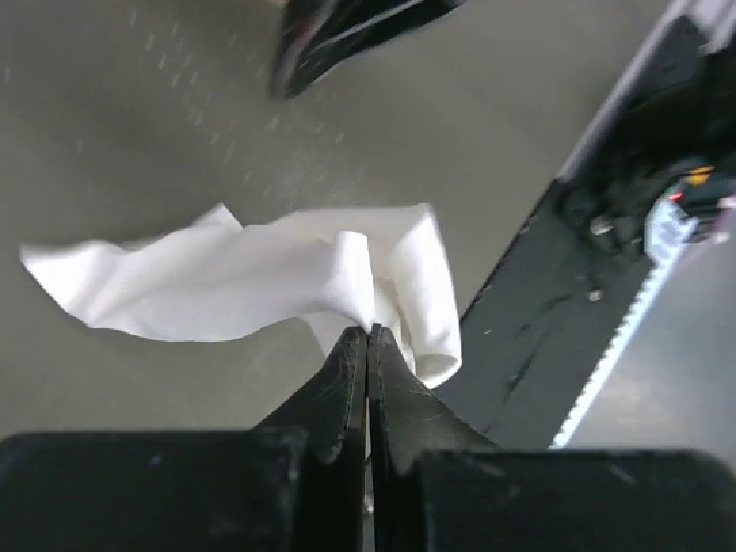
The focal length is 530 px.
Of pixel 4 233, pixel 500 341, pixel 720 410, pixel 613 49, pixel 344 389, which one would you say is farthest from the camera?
pixel 720 410

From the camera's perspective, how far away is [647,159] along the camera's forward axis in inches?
15.03

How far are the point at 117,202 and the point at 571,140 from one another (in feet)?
1.021

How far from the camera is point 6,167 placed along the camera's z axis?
27.3 centimetres

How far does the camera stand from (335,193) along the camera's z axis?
332mm

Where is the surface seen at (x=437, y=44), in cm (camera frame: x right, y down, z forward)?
(4.6, -15.4, 35.0)

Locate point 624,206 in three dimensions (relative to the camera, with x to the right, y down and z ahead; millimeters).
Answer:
(191, -52, 393)

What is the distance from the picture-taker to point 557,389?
387 millimetres

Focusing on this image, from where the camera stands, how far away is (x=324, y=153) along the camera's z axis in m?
0.329

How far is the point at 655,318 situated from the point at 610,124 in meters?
0.155

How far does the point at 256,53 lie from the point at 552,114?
0.212 metres

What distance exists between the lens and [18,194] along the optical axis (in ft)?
0.905

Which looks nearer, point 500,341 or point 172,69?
point 172,69

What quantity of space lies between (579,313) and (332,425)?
35.0 cm

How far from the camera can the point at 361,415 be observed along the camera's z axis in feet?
0.289

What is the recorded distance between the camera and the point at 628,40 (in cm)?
40.3

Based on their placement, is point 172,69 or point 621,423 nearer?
point 172,69

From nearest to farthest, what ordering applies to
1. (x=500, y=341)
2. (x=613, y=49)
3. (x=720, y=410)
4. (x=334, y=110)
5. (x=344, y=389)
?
1. (x=344, y=389)
2. (x=334, y=110)
3. (x=500, y=341)
4. (x=613, y=49)
5. (x=720, y=410)

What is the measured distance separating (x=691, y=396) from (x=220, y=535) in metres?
0.493

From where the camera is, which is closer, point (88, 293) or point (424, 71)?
point (88, 293)

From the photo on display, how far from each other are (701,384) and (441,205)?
0.275 m

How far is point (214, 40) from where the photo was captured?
30.5 centimetres

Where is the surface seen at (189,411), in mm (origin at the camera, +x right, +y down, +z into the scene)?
(-105, 80, 310)
